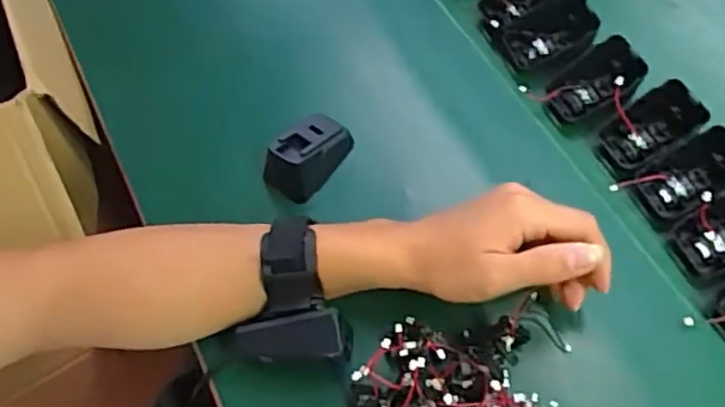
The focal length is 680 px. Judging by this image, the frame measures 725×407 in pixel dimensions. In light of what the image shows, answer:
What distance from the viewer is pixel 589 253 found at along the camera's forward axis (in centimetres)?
38.4

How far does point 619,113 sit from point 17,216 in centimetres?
46.0

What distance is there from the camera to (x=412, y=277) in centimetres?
40.8

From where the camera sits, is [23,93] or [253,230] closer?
[253,230]

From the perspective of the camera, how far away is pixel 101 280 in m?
0.416

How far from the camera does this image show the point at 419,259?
1.327 ft

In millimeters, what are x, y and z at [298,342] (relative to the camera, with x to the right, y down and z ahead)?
(-39, 86, 420)

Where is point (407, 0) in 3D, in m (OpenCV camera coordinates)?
(0.041, -0.186, 0.629)

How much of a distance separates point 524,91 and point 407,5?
0.534ft

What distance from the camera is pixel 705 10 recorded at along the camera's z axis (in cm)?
84.2

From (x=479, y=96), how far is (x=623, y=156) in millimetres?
141

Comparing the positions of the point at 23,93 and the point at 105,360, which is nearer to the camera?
the point at 23,93

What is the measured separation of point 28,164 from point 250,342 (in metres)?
0.230

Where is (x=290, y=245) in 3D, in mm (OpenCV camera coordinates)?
(-45, 27, 427)

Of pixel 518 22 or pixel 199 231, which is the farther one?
pixel 518 22

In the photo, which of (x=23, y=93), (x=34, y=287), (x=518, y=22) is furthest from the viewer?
(x=518, y=22)

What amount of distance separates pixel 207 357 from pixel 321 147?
0.546ft

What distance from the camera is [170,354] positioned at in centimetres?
99.3

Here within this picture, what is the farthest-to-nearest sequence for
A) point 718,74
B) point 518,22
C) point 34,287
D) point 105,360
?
point 105,360 > point 718,74 > point 518,22 > point 34,287

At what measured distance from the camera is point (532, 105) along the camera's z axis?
0.550m

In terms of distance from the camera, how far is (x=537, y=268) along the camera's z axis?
0.385 meters

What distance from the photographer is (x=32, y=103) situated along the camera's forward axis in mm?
510

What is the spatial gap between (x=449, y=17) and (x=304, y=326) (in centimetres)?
31.9
